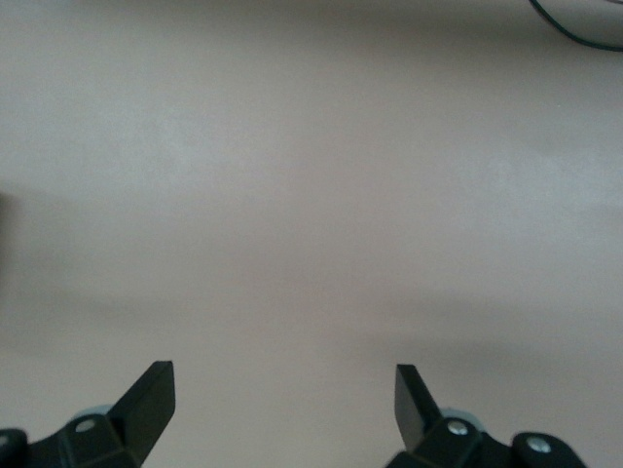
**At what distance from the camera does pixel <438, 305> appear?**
55.7cm

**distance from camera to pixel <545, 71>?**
53.1cm

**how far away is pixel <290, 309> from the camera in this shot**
56.2cm

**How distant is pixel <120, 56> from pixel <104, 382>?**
48.9cm

